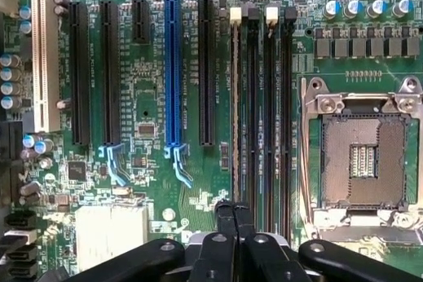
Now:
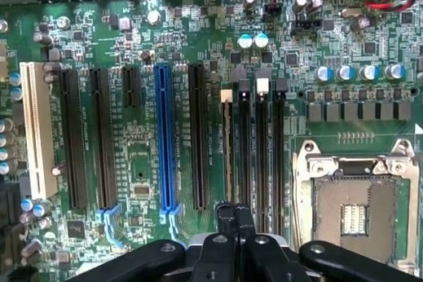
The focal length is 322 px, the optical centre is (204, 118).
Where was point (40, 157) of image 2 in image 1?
[45, 90]
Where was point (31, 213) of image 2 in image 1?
[32, 149]
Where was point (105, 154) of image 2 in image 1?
[111, 89]
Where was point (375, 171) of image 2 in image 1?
[384, 110]
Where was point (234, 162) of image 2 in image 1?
[241, 100]
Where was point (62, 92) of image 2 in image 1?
[71, 24]
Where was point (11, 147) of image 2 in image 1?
[16, 83]
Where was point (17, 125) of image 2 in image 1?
[24, 61]
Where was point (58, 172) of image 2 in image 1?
[62, 105]
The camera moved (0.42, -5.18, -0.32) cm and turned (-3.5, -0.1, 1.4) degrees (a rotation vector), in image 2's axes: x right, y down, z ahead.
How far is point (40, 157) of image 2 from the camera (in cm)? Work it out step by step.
Match in image 1: (45, 90)
Lens distortion: small
With the camera's turn undone = (45, 90) rotated by (3.5, 0.1, -1.4) degrees = (44, 74)
Parallax in y = 74 - 157 = -83 px
Pixels from centre = 74 - 118 = -44 px
Depth = (focal length · move down - pixels from centre · move ahead) / parallax = (322 · (-5.18) - (-44) · (-0.32)) / (-83) = (-1667.96 - 14.08) / (-83) = -1682.04 / (-83) = 20.3 cm
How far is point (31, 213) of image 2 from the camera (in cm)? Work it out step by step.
Match in image 1: (32, 149)
Lens distortion: small
With the camera's turn undone = (32, 149) rotated by (3.5, 0.1, -1.4) degrees = (34, 133)
Parallax in y = 133 - 213 = -80 px
Pixels from centre = 133 - 118 = 15 px
Depth = (focal length · move down - pixels from centre · move ahead) / parallax = (322 · (-5.18) - 15 · (-0.32)) / (-80) = (-1667.96 - (-4.8)) / (-80) = -1663.16 / (-80) = 20.8 cm
